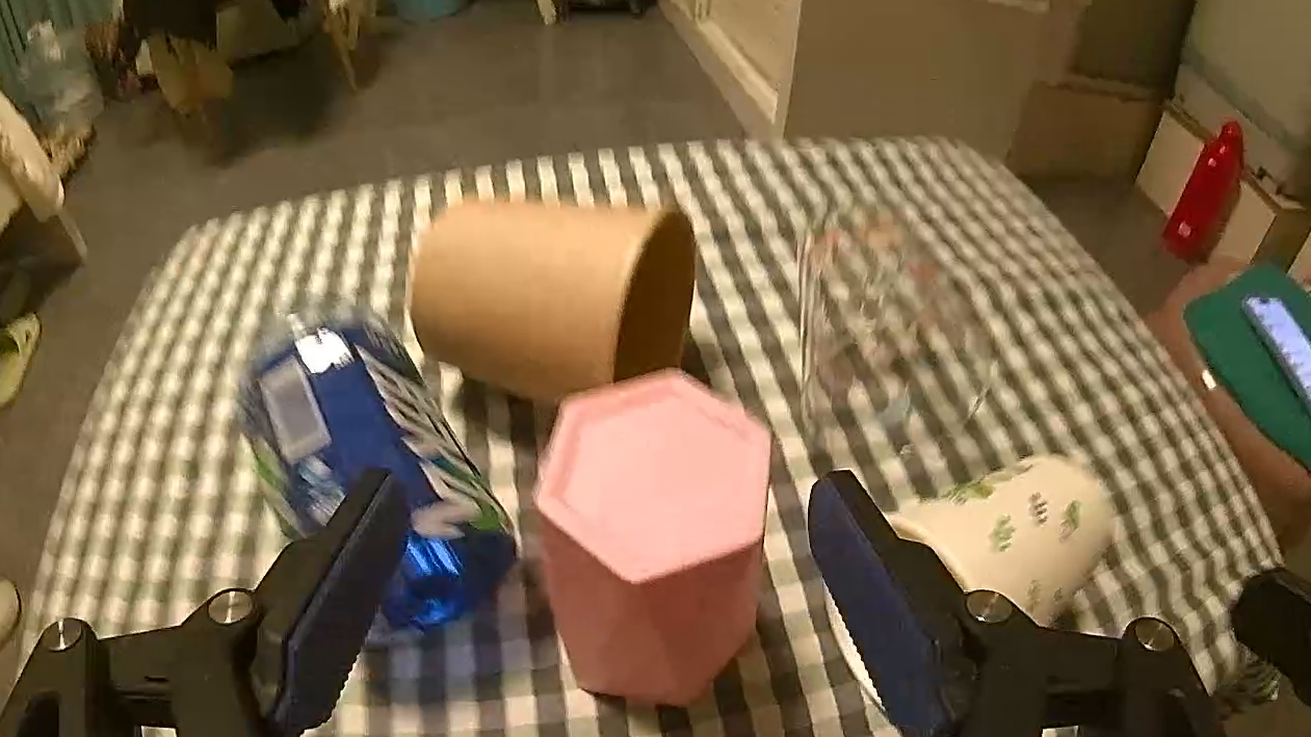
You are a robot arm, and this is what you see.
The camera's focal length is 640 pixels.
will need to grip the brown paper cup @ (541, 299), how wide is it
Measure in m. 0.069 m
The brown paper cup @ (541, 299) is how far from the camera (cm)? 20.8 cm
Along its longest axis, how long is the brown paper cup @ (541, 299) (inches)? 4.5 in
